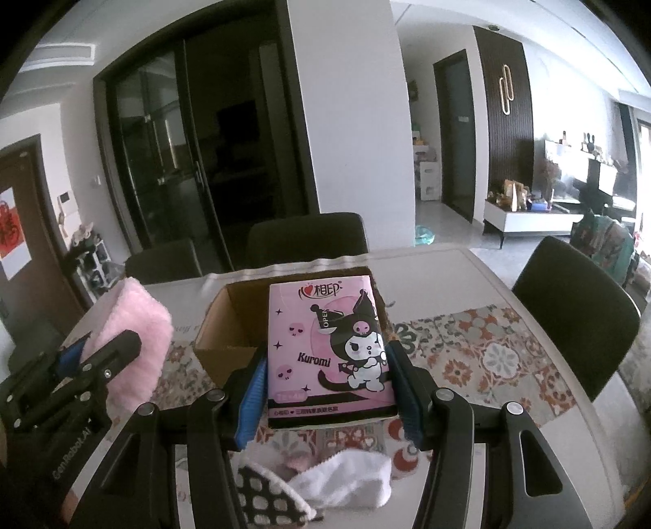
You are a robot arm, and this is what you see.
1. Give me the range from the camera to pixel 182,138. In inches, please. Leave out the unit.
49.6
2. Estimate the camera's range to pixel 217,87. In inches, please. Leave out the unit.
44.4
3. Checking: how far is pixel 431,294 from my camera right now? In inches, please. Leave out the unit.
20.6
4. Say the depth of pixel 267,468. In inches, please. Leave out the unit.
9.4
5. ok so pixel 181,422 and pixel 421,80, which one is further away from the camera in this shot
pixel 421,80
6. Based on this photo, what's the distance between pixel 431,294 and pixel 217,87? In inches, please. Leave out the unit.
66.3
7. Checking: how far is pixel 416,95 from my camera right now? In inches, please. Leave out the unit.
113.4
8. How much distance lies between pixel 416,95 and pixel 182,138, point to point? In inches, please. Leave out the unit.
133.3
